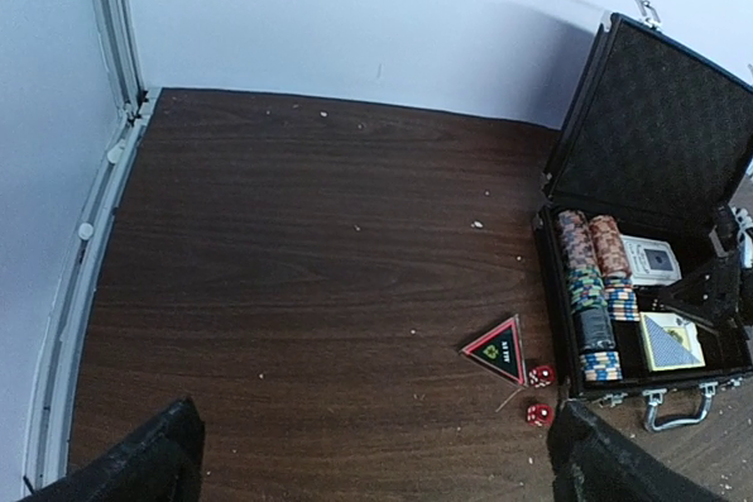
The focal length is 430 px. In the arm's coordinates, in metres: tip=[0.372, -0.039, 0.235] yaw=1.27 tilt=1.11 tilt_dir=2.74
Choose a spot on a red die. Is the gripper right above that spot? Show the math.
Red die: at (540, 414)
Spot straight below the gripper: (316, 475)
Gap right in the image ≈ 0.181 m
Gap up in the image ≈ 0.046 m
Image right, in the arm's axes = (cos(yaw), sin(yaw)) = (cos(1.27), sin(1.27)) = (0.296, 0.955)
Image up, in the arm's axes = (-sin(yaw), cos(yaw)) = (-0.955, 0.296)
Move = gap right · image right + gap up · image up = 0.181 · (0.296, 0.955) + 0.046 · (-0.955, 0.296) = (0.010, 0.186) m
New position = tip + move = (0.372, -0.039) + (0.010, 0.186) = (0.382, 0.147) m
Distance to move = √(0.010² + 0.186²) = 0.186 m
Lined up (within 0.02 m)? 0.186 ≥ 0.02, so no
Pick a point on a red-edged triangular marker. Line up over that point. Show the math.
Red-edged triangular marker: at (497, 349)
Spot straight below the gripper: (316, 475)
Gap right in the image ≈ 0.149 m
Gap up in the image ≈ 0.107 m
Image right, in the arm's axes = (cos(yaw), sin(yaw)) = (cos(1.27), sin(1.27)) = (0.296, 0.955)
Image up, in the arm's axes = (-sin(yaw), cos(yaw)) = (-0.955, 0.296)
Move = gap right · image right + gap up · image up = 0.149 · (0.296, 0.955) + 0.107 · (-0.955, 0.296) = (-0.058, 0.174) m
New position = tip + move = (0.372, -0.039) + (-0.058, 0.174) = (0.314, 0.135) m
Distance to move = √((-0.058)² + 0.174²) = 0.183 m
Lined up before the move (within 0.02 m)? 0.183 ≥ 0.02, so no
